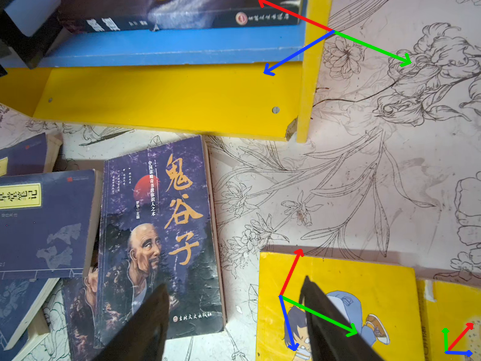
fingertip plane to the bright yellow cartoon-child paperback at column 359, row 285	7.1 centimeters
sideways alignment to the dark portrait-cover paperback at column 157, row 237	left by 9.2 centimeters
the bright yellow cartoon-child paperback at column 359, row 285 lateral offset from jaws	right by 12.2 centimeters
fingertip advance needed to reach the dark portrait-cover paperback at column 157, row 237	13.3 centimeters
